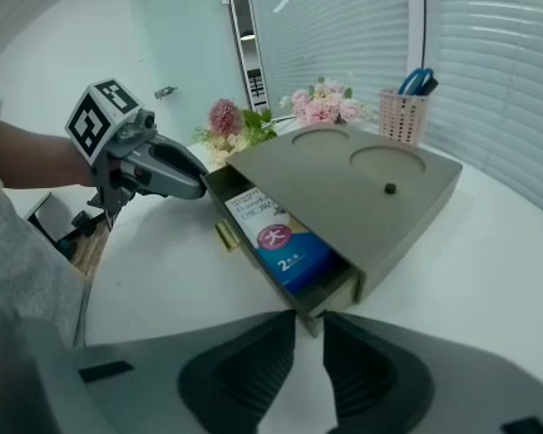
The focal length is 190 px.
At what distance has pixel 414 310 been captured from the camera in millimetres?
105

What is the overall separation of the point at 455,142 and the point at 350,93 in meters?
0.25

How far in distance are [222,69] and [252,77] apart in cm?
37.1

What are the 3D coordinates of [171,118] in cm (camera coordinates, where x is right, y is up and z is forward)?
(-106.9, 99.4, 178.5)

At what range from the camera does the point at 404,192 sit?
0.13 meters

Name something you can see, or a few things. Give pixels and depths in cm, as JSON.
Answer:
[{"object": "pink pen holder", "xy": [403, 116], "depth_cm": 23.0}, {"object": "white-and-blue package", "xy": [279, 241], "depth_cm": 15.5}]

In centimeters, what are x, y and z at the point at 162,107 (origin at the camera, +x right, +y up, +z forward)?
(-113.9, 107.8, 168.9)

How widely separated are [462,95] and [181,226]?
0.50m

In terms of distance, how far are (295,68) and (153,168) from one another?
791mm

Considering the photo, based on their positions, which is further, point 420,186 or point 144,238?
point 144,238

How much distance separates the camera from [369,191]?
142 mm

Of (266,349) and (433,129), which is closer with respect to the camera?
(266,349)

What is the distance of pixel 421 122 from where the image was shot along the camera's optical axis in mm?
228

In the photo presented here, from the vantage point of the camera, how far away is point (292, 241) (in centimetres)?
15.1

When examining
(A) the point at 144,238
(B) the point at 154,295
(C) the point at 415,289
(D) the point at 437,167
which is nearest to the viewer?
(C) the point at 415,289

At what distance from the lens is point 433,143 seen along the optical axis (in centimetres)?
28.5

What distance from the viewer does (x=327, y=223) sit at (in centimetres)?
12.7

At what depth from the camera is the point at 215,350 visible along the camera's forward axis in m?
0.06
